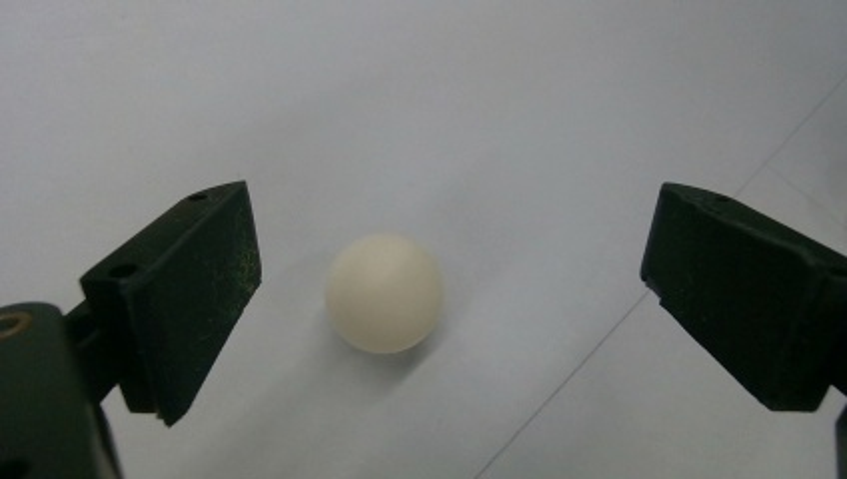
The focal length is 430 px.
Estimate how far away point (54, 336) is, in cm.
5.6
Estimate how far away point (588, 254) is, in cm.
18.6
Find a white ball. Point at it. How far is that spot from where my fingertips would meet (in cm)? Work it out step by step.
Where the fingertips would meet: pixel (442, 220), depth ≈ 10.8 cm
White ball: pixel (384, 284), depth ≈ 13.1 cm
Ahead = object depth − fingertip depth = 13.1 − 10.8 = 2.3 cm
Right of the fingertips ≈ -1.6 cm
Down from the fingertips ≈ 1.8 cm
Distance = √(ahead² + right² + down²) = √(2.3² + (-1.6)² + 1.8²) = 3.3 cm
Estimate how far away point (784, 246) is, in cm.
6.5
